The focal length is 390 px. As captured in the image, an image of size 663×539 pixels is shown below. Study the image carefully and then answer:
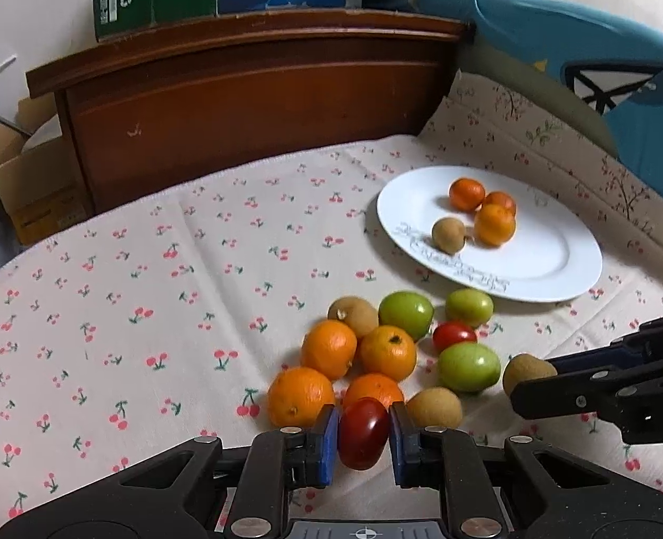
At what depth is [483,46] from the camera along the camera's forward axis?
0.414m

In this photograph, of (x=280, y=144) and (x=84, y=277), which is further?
(x=280, y=144)

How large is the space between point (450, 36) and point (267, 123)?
246 millimetres

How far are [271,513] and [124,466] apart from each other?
0.152 metres

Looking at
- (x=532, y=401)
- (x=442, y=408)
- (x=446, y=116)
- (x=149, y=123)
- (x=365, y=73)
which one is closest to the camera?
(x=532, y=401)

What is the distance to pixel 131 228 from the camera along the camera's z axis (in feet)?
1.056

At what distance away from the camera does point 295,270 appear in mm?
282

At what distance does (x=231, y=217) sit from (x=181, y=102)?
139mm

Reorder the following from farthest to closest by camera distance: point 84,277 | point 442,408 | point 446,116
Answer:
1. point 446,116
2. point 84,277
3. point 442,408

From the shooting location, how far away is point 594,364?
0.161 meters

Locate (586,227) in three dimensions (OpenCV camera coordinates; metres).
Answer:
(0.247, -0.048, 0.324)

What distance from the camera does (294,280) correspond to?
274mm

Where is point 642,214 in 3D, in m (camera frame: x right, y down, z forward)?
(0.294, -0.064, 0.289)

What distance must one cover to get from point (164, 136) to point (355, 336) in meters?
0.292

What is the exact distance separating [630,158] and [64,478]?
1.624ft

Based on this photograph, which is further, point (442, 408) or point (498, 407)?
point (498, 407)

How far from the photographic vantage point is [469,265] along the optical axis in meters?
0.283

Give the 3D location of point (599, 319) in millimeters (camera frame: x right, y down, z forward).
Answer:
(203, 33, 246)

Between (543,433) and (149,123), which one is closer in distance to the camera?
(543,433)

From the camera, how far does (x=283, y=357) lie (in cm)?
22.1

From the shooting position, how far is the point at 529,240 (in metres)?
0.318

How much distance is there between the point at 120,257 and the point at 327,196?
0.193 m

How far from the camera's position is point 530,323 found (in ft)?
0.803
